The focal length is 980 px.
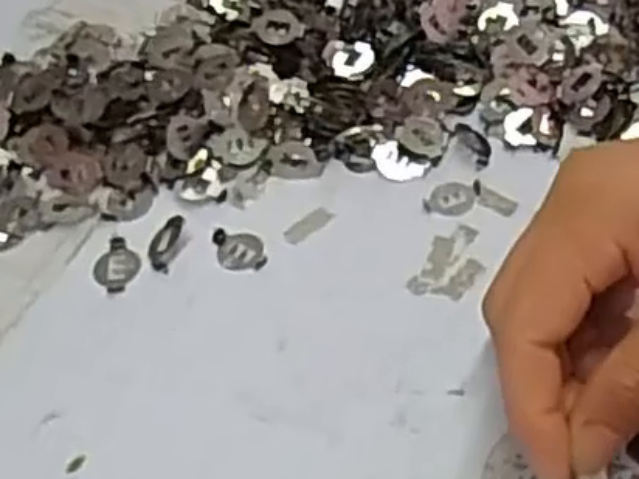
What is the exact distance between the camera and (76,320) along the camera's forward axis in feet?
1.184

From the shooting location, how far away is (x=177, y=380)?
345 mm

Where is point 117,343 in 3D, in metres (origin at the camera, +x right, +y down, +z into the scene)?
(-0.067, 0.034, 0.355)

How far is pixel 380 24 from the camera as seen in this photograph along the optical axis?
0.413 m

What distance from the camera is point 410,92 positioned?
395mm

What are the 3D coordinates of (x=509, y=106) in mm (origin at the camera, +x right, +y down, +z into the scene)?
(78, -55, 391)

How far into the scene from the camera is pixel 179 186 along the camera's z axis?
38.7 cm

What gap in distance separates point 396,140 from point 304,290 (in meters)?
0.074

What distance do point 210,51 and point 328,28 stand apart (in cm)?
4.9

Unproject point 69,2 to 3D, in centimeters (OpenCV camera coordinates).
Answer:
(-11.4, -11.1, 46.9)

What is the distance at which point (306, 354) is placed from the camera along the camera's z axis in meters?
0.344

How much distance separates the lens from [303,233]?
0.373m

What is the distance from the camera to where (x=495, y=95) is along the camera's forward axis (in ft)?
1.289

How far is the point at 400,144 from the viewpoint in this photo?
386mm
